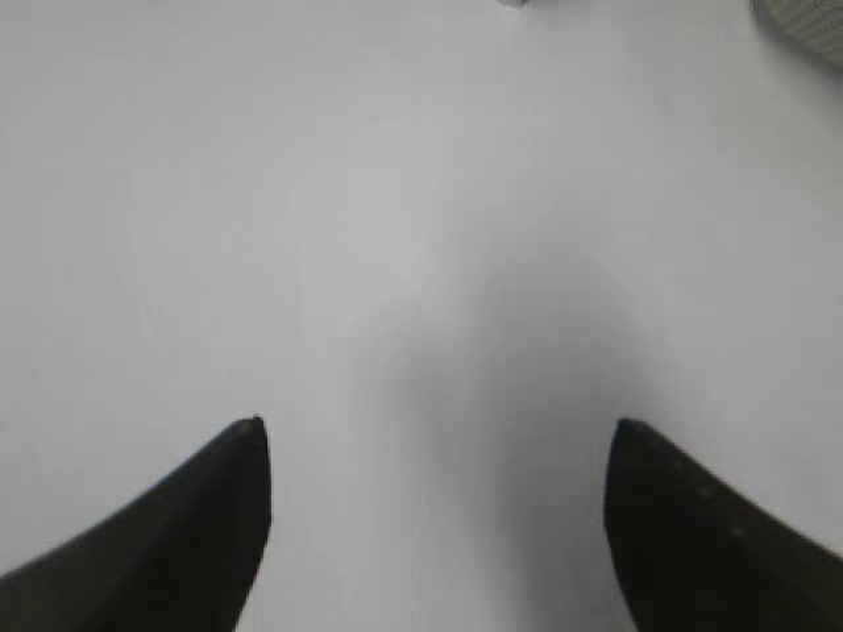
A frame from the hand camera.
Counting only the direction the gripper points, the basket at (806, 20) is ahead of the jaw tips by 18.8cm.
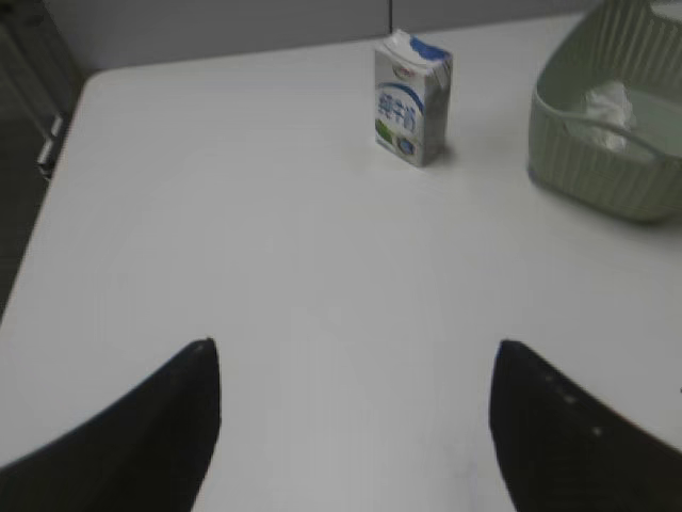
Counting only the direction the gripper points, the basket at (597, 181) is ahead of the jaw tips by 32.8cm.
